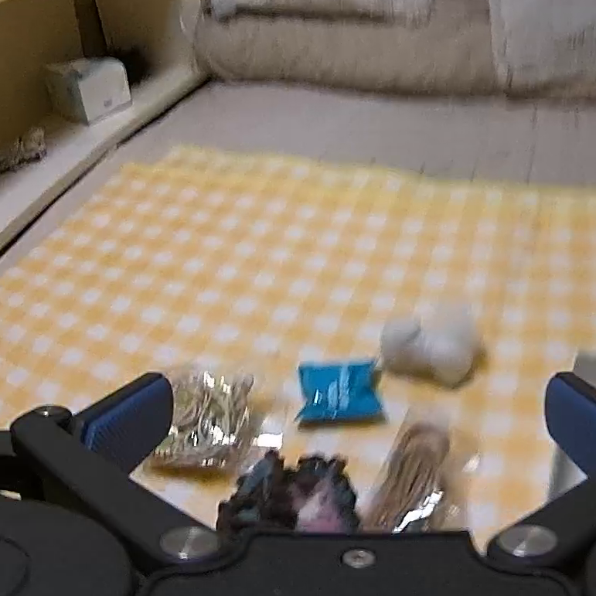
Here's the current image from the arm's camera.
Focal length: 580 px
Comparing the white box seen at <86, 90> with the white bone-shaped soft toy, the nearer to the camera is the white bone-shaped soft toy.
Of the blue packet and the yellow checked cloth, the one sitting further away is the yellow checked cloth.
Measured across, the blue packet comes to 2 inches.
